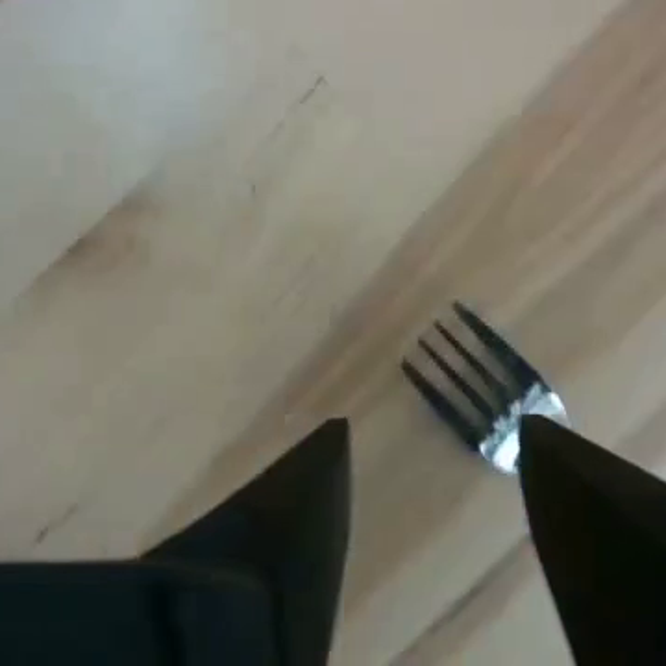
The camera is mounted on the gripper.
The fork near <515, 394> sits 7.9cm from the gripper's fingertips.
